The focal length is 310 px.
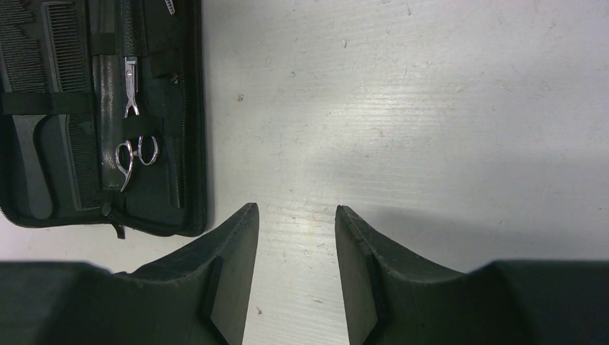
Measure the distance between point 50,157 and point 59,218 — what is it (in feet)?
0.185

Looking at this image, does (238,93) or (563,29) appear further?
(238,93)

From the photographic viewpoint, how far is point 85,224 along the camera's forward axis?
0.925ft

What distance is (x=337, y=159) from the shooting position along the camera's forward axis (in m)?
0.195

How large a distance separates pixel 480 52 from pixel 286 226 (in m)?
0.153

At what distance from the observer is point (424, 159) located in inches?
6.85

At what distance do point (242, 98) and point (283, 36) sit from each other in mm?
51

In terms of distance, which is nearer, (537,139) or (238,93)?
(537,139)

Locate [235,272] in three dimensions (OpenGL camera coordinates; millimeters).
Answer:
(-20, -31, -95)

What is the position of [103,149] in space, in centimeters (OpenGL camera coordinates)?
(-17.6, 2.0, -27.3)

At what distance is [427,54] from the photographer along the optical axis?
0.169 metres

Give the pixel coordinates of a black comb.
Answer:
(71, 67)

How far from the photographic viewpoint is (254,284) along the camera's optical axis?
22.9cm

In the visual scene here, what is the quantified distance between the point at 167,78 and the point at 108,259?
18.9 centimetres

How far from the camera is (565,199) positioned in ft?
0.487

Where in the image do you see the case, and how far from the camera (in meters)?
(190,144), 0.230 meters

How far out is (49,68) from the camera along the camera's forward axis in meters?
0.271

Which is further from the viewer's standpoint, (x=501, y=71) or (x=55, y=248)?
(x=55, y=248)

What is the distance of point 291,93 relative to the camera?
20.5 cm
